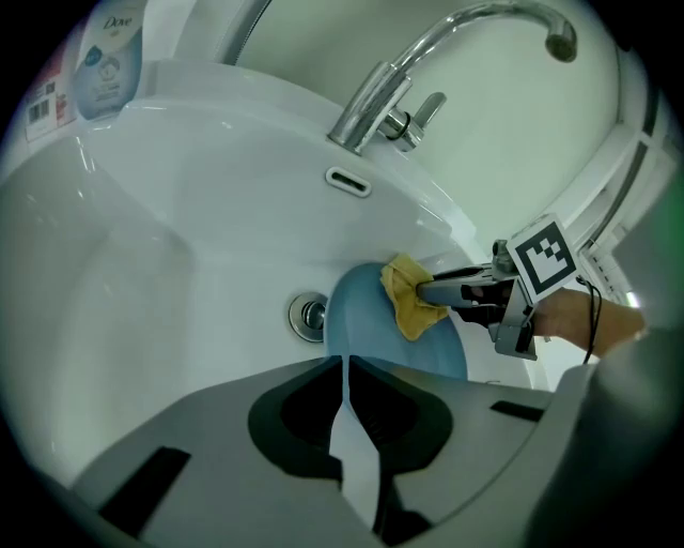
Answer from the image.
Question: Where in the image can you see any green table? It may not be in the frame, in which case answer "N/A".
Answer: N/A

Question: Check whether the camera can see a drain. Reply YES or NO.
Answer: YES

